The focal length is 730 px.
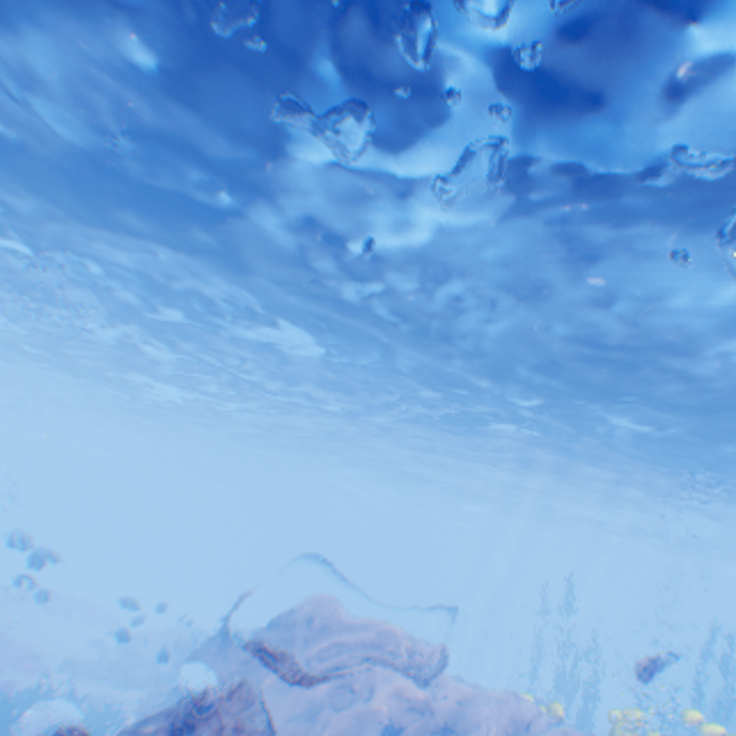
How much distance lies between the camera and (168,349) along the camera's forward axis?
30.4m

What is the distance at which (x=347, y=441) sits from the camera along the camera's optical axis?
40858 mm

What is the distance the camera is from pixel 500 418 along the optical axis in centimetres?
2659

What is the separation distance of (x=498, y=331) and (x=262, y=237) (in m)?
5.88

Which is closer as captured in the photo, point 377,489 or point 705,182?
point 705,182

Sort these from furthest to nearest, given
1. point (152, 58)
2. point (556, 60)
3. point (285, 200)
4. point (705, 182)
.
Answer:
point (285, 200), point (152, 58), point (705, 182), point (556, 60)

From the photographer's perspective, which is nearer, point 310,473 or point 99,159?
point 99,159

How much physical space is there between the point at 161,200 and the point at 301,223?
10.2 feet

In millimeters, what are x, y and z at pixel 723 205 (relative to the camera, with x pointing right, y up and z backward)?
(5309, 2436, -10322)

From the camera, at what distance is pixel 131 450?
273ft

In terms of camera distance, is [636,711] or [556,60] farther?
[636,711]

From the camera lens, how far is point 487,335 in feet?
61.1

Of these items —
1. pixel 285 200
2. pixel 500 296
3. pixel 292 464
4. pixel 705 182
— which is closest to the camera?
pixel 705 182

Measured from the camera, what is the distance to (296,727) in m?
15.9

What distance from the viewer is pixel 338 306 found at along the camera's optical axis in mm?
19756

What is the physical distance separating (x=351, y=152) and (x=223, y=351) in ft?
55.3

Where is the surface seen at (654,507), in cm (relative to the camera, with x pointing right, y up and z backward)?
(1518, -740, -3627)

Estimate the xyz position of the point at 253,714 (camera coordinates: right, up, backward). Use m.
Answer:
(-1.33, -4.23, -9.08)

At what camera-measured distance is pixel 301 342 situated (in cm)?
2415

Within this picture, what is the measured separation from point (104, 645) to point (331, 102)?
3436 centimetres

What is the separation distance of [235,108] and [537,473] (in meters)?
27.0

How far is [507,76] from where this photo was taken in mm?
9405

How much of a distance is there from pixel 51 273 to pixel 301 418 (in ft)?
50.5
